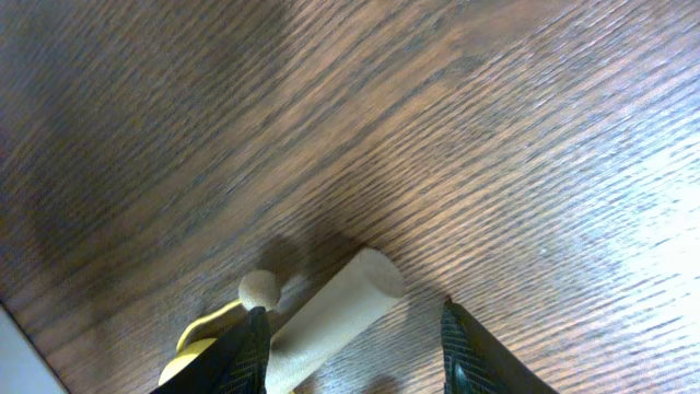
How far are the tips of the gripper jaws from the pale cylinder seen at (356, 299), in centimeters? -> 1.6
